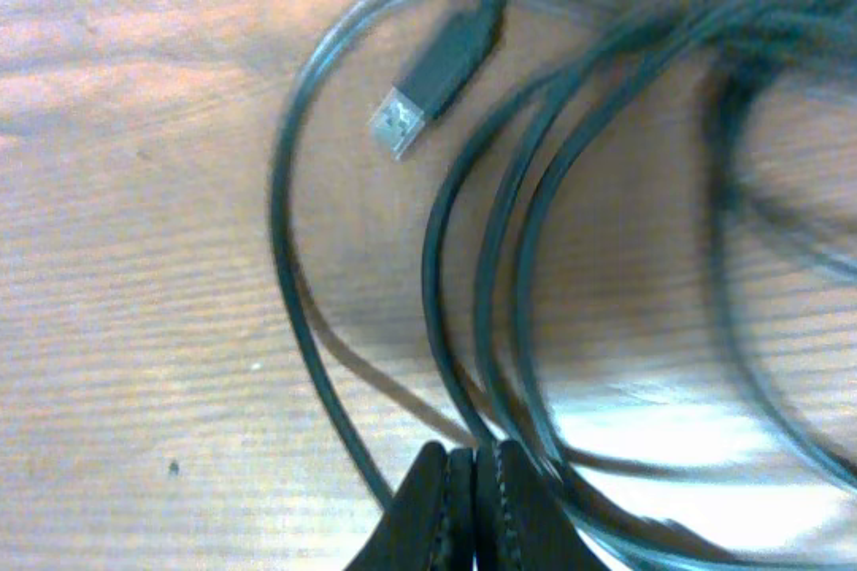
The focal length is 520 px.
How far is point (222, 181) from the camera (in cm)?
14.8
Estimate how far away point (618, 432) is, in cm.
13.0
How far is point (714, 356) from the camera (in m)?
0.125
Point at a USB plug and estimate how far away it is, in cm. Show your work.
Pixel: (427, 86)
Opposite edges: (419, 54), (462, 89)
Apparent span = √((462 − 419)² + (89 − 54)²) = 55 px
Actual span ≈ 1.5 cm
Distance from the camera = focal length × actual span / apparent span = 520 × 1.5 / 55 = 14.2 cm
